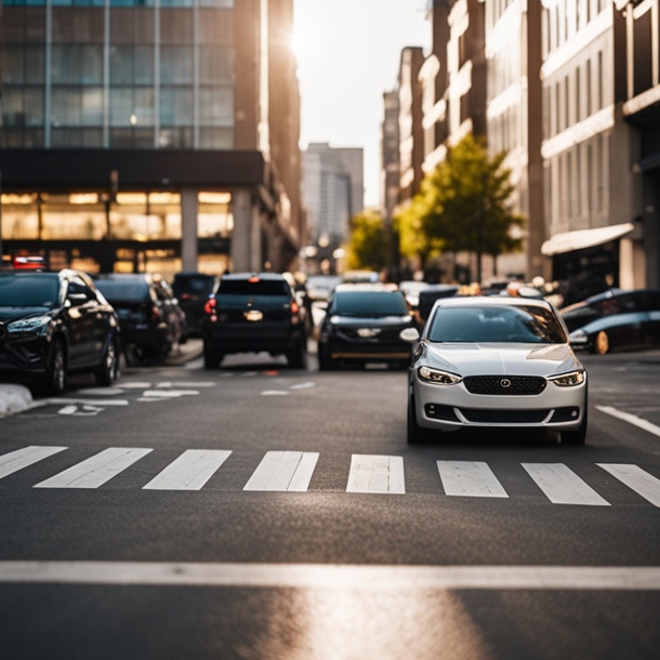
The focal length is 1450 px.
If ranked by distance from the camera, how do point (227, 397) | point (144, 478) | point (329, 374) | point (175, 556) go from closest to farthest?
1. point (175, 556)
2. point (144, 478)
3. point (227, 397)
4. point (329, 374)

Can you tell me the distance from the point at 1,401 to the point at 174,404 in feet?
7.98

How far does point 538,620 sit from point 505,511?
338cm

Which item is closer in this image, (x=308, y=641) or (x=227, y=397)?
(x=308, y=641)

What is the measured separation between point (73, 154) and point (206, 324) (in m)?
40.3

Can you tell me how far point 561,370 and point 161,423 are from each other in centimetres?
470

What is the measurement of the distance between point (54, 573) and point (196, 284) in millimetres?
33794

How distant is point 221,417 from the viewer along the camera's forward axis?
17.2m

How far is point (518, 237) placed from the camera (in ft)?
241

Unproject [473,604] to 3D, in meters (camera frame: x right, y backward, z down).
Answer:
(0.66, -6.68, 1.26)

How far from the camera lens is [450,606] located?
662cm

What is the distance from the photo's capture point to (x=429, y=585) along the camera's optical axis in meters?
7.07

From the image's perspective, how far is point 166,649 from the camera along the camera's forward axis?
5771 millimetres

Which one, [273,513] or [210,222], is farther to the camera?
[210,222]

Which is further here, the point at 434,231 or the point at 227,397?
the point at 434,231

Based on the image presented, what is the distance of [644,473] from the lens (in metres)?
12.2

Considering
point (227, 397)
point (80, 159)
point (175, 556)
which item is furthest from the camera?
point (80, 159)

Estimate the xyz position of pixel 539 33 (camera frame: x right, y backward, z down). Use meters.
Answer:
(10.22, -70.62, -14.49)

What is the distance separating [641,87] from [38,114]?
3185 centimetres

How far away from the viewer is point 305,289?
51834mm

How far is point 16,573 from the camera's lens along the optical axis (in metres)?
7.24

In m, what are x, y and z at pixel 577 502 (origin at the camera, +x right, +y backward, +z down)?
(1.74, -10.27, 1.22)

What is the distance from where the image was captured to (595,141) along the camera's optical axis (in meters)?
54.3
